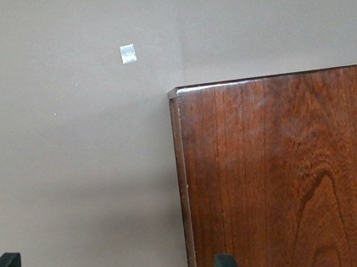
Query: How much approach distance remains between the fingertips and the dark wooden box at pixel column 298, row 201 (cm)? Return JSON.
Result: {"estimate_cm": 20.7}
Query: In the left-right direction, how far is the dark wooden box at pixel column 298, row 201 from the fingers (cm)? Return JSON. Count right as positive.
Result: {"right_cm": 19.1}
